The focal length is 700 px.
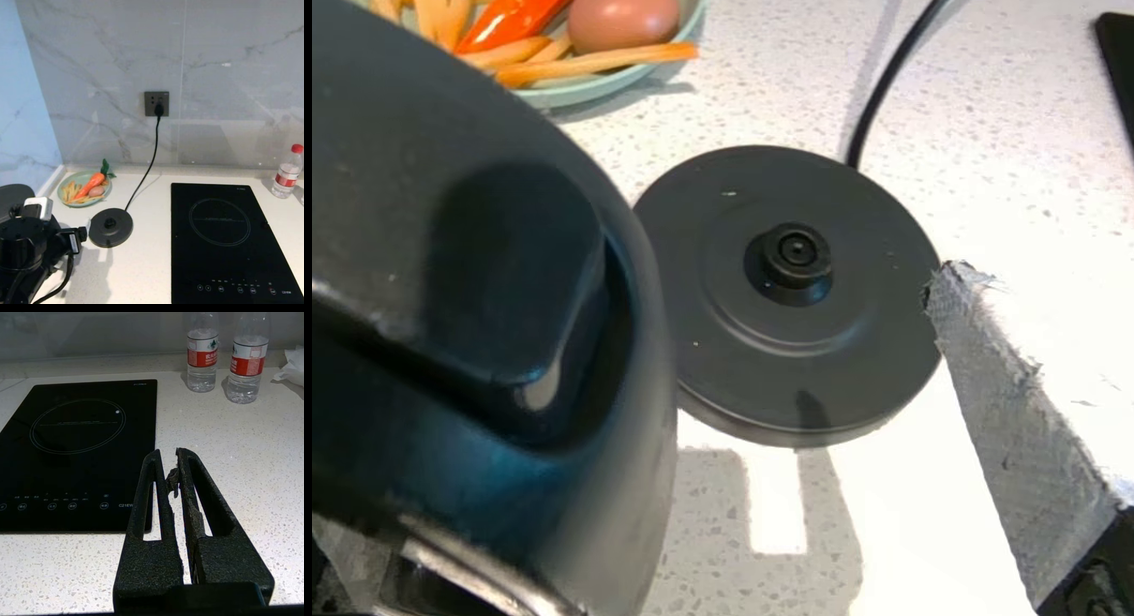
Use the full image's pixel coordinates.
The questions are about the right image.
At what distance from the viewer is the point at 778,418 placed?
26.3 cm

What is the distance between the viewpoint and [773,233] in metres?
0.285

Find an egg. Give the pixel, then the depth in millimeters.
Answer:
(622, 10), 329 millimeters

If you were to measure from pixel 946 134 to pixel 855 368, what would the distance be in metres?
0.162

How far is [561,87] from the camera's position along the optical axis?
31.5cm

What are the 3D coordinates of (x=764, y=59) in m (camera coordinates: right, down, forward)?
(0.020, -0.132, 0.377)

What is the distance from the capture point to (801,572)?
0.825ft

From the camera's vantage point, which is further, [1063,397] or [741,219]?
[741,219]

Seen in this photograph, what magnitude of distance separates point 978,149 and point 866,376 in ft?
0.533

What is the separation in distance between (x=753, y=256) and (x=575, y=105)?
12.6 cm

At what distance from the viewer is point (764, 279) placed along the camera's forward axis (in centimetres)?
28.2

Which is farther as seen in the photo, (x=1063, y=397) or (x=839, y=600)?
(x=839, y=600)

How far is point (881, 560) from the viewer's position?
26.0cm

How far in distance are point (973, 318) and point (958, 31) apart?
357 mm

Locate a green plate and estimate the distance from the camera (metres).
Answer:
[626, 78], 0.325 metres

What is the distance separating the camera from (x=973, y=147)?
1.232 ft

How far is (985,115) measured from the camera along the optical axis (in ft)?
1.276

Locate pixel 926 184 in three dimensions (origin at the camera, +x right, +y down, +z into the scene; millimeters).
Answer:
(98, -60, 356)

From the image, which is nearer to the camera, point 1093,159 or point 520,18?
point 520,18
